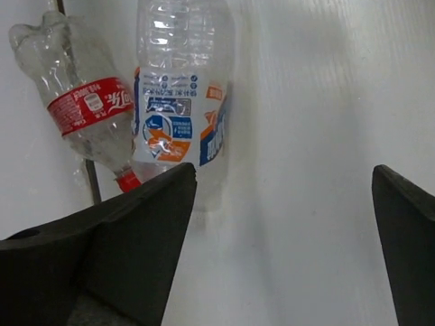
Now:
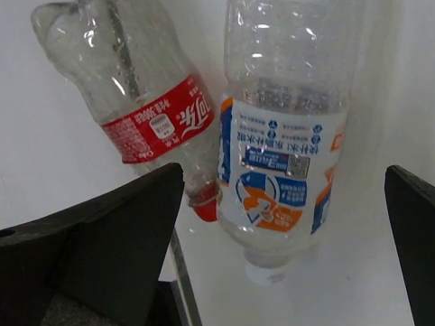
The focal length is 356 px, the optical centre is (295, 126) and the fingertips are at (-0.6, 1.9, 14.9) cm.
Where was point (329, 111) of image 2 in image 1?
[202, 67]
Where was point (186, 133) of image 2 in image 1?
[112, 109]
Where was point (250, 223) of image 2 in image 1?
[153, 158]
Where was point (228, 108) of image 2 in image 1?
[137, 74]
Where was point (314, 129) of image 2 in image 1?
[191, 78]
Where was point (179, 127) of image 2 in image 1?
[106, 104]
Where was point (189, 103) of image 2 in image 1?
[115, 90]
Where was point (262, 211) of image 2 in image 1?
[161, 147]
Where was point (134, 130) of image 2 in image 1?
[72, 103]
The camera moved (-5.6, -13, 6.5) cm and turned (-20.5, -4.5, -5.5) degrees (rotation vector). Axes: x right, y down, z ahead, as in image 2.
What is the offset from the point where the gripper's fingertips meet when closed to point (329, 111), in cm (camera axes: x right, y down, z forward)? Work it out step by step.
In image 1: (202, 67)
Lens distortion: small
Without the rotation = (202, 67) rotated by (20.5, 4.5, 5.5) degrees = (234, -85)
Disparity in y = -85 - 111 = -196 px
Pixels from centre = -85 - 126 = -211 px
Depth = (focal length * move down - pixels from centre * move ahead) / disparity = (356 * (-13) - (-211) * 6.5) / (-196) = (-4628 - (-1371.5)) / (-196) = -3256.5 / (-196) = 16.6 cm
Right of the camera = (x - centre x) * depth / focal length = (329 - 295) * 16.6 / 356 = 1.6 cm
Down from the camera = (y - centre y) * depth / focal length = (111 - 126) * 16.6 / 356 = -0.7 cm
From the fingertips = (right, down, depth) - fingertips = (1.6, -0.7, 16.6) - (-0.6, 1.9, 14.9) = (2.2, -2.6, 1.7) cm
Between the fingers? no
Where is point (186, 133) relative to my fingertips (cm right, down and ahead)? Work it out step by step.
In image 1: (112, 109)
Lens distortion: small
Without the rotation = (112, 109) rotated by (20.5, 4.5, 5.5) degrees = (140, -41)
Disparity in y = -41 - 133 = -174 px
Pixels from centre = -41 - 126 = -167 px
Depth = (focal length * move down - pixels from centre * move ahead) / disparity = (356 * (-13) - (-167) * 6.5) / (-174) = (-4628 - (-1085.5)) / (-174) = -3542.5 / (-174) = 20.4 cm
Right of the camera = (x - centre x) * depth / focal length = (186 - 295) * 20.4 / 356 = -6.2 cm
Down from the camera = (y - centre y) * depth / focal length = (133 - 126) * 20.4 / 356 = 0.4 cm
From the fingertips = (right, down, depth) - fingertips = (-6.2, 0.4, 20.4) - (-0.6, 1.9, 14.9) = (-5.6, -1.5, 5.5) cm
Between the fingers? no
